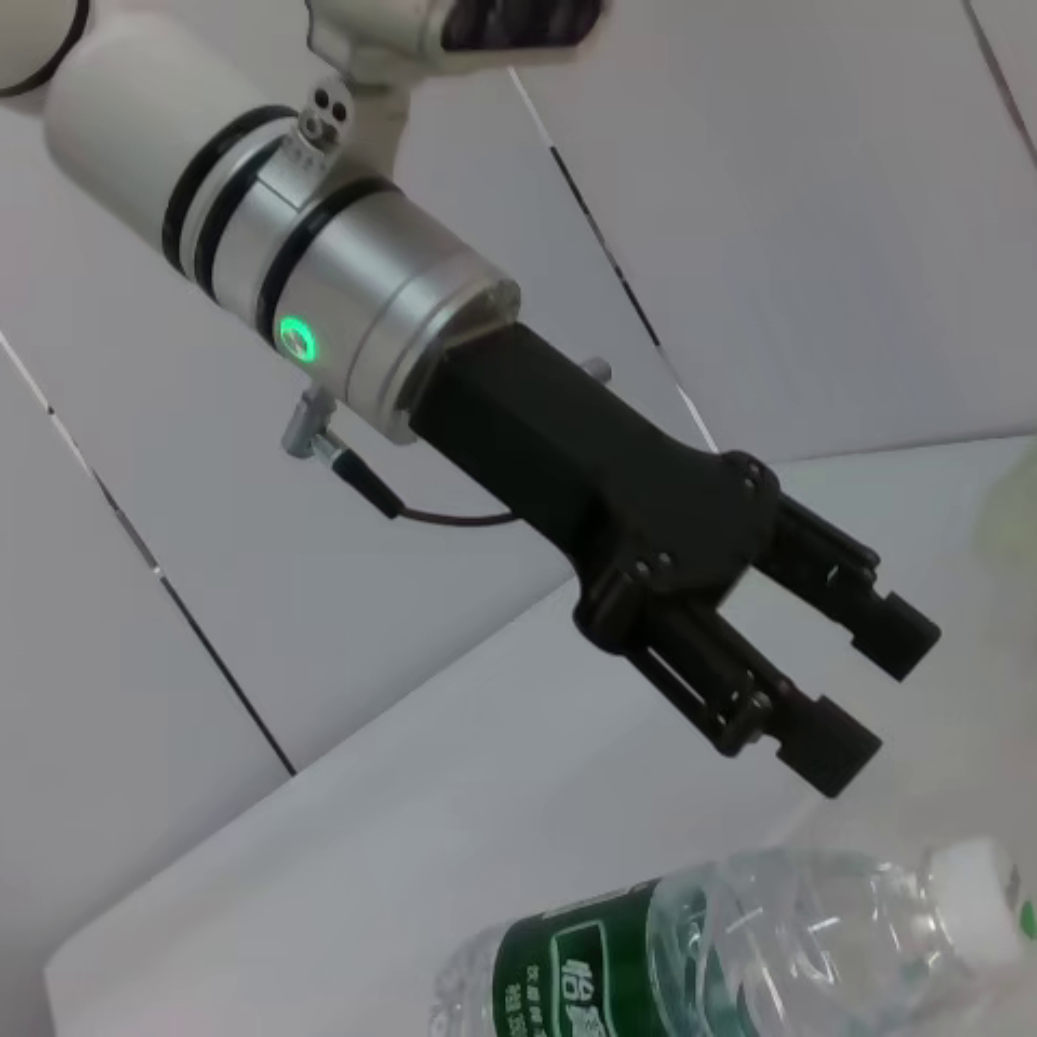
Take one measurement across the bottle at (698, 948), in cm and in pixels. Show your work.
True span ≈ 17.8 cm
Edge pixels: (451, 961), (1036, 932)
Span in the image = √((1036 − 451)² + (961 − 932)²) = 586 px
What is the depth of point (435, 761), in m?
0.767
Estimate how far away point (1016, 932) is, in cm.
33.2
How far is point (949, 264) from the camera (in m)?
0.729
